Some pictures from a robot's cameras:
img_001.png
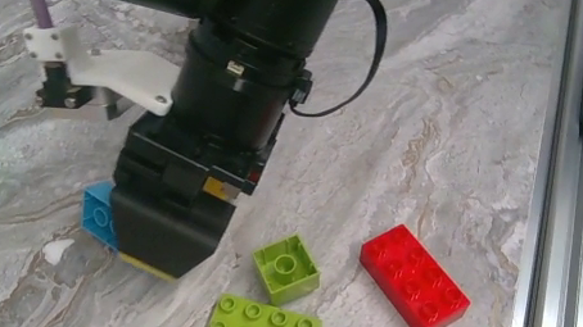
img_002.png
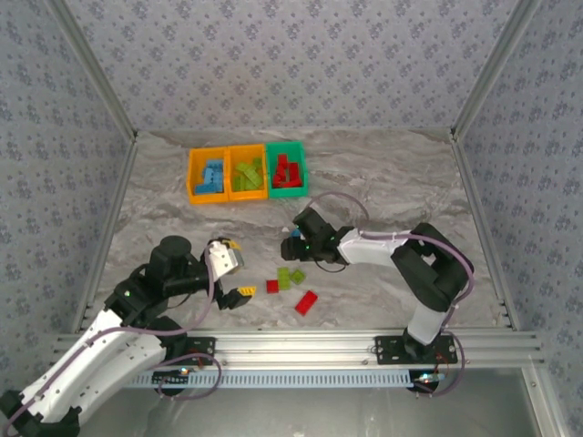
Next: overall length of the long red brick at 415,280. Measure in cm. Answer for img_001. 6.6 centimetres
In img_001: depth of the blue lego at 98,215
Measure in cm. 32.9 centimetres
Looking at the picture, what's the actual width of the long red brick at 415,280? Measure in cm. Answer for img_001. 3.6 centimetres
